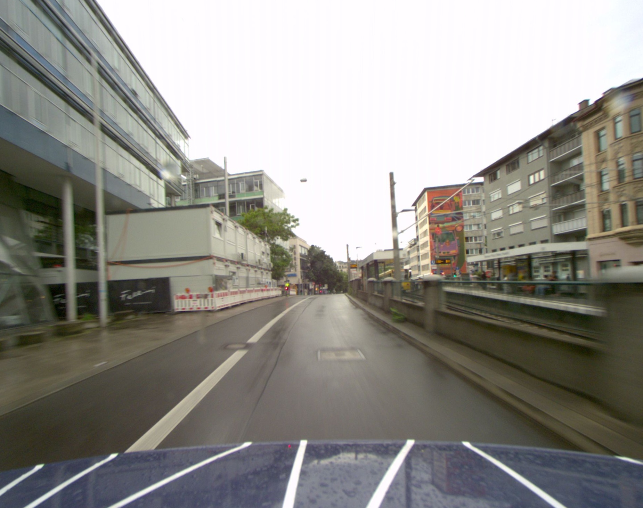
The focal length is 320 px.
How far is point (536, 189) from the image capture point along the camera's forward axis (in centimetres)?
3956

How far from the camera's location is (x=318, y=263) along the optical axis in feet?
252

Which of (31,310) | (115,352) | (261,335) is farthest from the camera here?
(31,310)

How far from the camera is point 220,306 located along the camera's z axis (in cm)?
1661

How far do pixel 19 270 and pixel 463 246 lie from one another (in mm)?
75701

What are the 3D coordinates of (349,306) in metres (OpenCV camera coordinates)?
(1.51, 3.13, 18.32)

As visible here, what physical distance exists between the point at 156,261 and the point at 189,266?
186cm

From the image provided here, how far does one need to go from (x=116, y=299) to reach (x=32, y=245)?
4555mm

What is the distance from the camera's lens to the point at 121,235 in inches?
671

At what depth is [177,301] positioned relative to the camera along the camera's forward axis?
16.1 meters

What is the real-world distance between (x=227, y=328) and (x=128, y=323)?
21.4ft

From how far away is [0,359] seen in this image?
23.4 feet

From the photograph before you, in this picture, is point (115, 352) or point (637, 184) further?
point (637, 184)

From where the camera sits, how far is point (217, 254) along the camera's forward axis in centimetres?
1750

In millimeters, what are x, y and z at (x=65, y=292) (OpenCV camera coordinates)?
(-13509, 2001, 15757)

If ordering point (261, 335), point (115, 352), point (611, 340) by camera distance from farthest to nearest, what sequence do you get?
point (261, 335), point (115, 352), point (611, 340)

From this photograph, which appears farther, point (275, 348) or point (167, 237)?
point (167, 237)

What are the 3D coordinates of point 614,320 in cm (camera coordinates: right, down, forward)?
(259, 60, 293)

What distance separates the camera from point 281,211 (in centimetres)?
3875

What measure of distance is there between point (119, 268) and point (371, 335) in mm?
14953

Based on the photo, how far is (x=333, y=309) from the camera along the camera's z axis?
56.2 ft

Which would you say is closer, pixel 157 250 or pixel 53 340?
pixel 53 340

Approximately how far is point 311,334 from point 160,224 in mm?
12146
